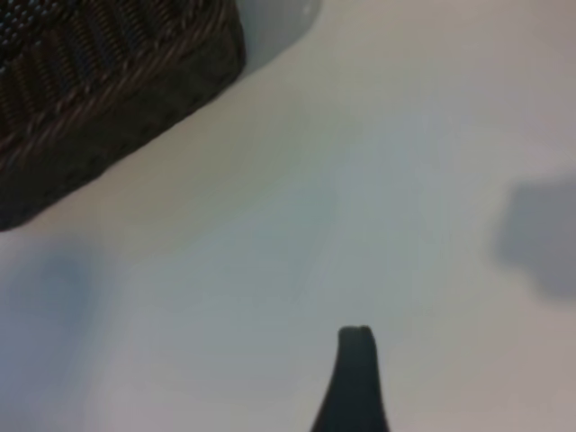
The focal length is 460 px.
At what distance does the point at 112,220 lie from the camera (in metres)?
0.386

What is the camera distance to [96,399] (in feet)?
1.100

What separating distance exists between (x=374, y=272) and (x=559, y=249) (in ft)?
0.358

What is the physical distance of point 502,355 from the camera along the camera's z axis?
0.267 m

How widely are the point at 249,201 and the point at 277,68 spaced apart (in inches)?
4.62

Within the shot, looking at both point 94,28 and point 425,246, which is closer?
point 425,246

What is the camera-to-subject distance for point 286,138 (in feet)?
1.184

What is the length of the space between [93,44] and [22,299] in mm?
229

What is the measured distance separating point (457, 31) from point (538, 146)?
0.353 feet

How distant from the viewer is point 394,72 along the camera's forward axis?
350mm

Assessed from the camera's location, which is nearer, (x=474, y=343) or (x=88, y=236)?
(x=474, y=343)

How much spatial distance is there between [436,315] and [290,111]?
188 millimetres

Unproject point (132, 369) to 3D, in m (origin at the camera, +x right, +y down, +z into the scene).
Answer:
(-0.114, 0.118, 0.335)

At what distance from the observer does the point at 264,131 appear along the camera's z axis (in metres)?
0.369

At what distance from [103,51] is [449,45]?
0.293 metres

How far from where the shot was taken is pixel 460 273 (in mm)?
289

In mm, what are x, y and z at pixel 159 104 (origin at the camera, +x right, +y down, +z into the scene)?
(-103, -79, 364)

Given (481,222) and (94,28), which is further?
(94,28)

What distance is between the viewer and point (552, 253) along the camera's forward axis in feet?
0.910

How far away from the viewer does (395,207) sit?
0.316m

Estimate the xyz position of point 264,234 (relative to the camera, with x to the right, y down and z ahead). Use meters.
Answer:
(-0.020, 0.021, 0.340)
